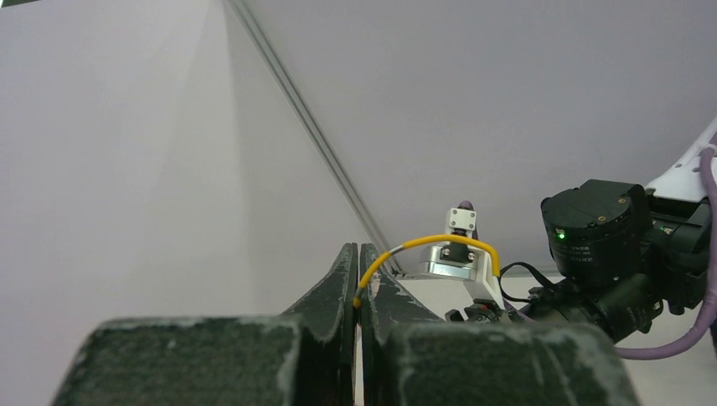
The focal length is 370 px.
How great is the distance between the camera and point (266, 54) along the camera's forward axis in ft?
2.916

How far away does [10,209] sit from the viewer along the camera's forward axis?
505 millimetres

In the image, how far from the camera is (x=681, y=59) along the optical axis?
0.569 metres

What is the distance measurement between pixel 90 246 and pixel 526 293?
84.7cm

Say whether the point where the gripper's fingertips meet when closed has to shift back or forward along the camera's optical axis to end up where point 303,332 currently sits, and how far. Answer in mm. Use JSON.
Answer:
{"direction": "back", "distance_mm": 114}

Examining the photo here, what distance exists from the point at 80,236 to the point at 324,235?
0.529 metres

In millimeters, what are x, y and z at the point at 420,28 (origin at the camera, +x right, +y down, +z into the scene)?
(111, -347, 718)

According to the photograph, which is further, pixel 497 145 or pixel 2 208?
pixel 497 145

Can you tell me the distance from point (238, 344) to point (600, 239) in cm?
27.6

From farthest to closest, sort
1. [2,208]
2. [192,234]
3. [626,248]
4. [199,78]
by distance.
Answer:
[199,78], [192,234], [2,208], [626,248]

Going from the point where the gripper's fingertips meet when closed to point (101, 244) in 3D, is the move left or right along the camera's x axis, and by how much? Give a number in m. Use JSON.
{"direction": "left", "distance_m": 0.420}

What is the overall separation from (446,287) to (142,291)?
0.695 meters

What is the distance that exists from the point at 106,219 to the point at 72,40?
0.293 metres

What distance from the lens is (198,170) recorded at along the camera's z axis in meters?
0.720

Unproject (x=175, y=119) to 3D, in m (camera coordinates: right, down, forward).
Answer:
(-0.362, -0.162, 0.697)

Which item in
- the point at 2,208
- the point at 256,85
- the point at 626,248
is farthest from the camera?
the point at 256,85

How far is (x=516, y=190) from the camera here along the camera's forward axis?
83.0cm

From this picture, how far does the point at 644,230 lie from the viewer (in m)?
0.266

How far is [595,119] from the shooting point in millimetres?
675

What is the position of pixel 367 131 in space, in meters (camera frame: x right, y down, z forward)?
(0.008, -0.183, 0.921)

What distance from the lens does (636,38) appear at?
1.897ft

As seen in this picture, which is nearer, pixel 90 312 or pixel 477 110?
pixel 90 312

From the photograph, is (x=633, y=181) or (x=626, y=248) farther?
(x=633, y=181)

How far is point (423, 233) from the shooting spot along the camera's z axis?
3.401 ft

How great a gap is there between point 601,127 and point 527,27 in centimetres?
23.3

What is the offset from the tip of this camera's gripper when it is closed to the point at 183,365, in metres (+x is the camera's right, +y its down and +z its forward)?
(-0.013, -0.005, -0.118)

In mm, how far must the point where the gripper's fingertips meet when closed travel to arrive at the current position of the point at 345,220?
895
